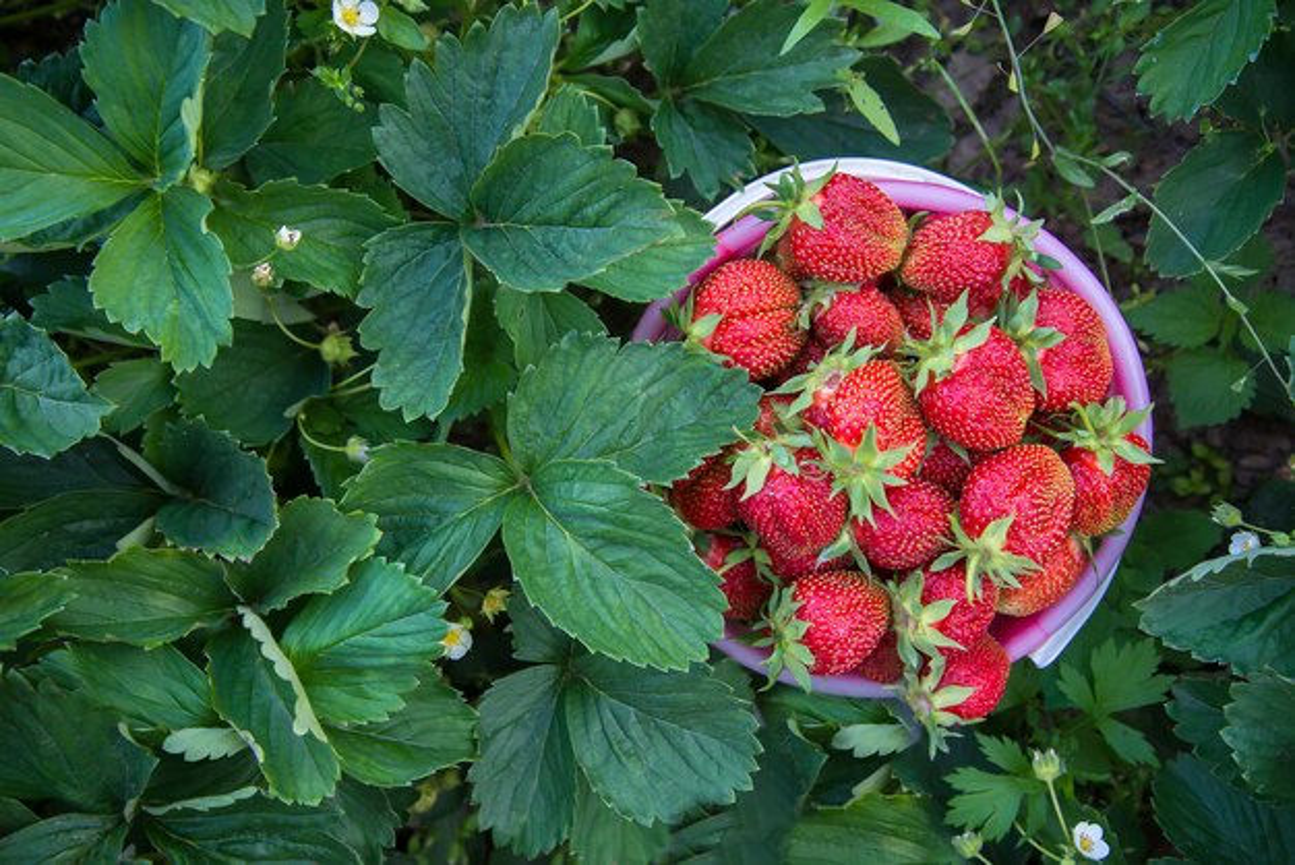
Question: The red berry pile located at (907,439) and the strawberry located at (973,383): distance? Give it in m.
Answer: Approx. 0.024 m.

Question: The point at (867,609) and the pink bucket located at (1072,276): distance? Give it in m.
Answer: Approx. 0.117 m.

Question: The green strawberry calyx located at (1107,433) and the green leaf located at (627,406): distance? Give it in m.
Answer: Approx. 0.136 m.

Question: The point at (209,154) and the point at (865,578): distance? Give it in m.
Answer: Approx. 0.224 m.

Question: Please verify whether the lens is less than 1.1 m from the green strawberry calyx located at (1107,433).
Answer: Yes.

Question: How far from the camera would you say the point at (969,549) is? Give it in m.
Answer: Approx. 0.575 m.

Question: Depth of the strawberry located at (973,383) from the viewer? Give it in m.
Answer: Approx. 0.566 m.

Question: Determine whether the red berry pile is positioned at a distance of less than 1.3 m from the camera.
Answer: Yes.

